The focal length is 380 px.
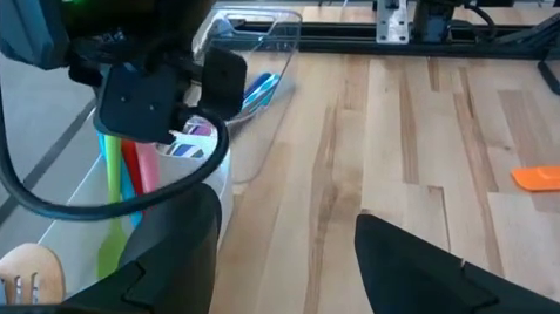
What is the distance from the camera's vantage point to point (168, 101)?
0.24 m

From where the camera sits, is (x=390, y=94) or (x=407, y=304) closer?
(x=407, y=304)

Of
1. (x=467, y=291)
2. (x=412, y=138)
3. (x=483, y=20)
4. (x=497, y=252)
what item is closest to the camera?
(x=467, y=291)

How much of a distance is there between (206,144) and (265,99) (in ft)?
0.60

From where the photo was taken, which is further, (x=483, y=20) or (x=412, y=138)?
(x=483, y=20)

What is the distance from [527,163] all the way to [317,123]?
0.819 ft

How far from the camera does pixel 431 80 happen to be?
22.76 inches

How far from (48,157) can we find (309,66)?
163.0cm

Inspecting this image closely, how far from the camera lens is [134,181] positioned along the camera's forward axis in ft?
1.24

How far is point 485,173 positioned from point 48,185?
5.707ft

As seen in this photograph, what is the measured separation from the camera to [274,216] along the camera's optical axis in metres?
0.42

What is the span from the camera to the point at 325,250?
387 mm

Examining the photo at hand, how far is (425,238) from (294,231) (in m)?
0.13

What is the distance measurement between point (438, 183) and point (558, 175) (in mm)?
124

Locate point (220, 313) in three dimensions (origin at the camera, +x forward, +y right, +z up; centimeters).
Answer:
(34.5, -5.6, -14.5)

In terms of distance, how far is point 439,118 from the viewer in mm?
518

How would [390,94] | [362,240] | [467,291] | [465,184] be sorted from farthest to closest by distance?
[390,94] > [465,184] > [362,240] > [467,291]

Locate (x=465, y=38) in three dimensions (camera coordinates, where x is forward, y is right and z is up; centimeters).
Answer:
(63.2, 29.6, 19.1)

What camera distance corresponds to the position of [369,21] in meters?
0.71

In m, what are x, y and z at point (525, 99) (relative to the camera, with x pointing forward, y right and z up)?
(0.536, 0.330, 0.078)

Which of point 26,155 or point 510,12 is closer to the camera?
point 510,12

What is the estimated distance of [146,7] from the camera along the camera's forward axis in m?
0.20

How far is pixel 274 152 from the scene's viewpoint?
1.611 ft
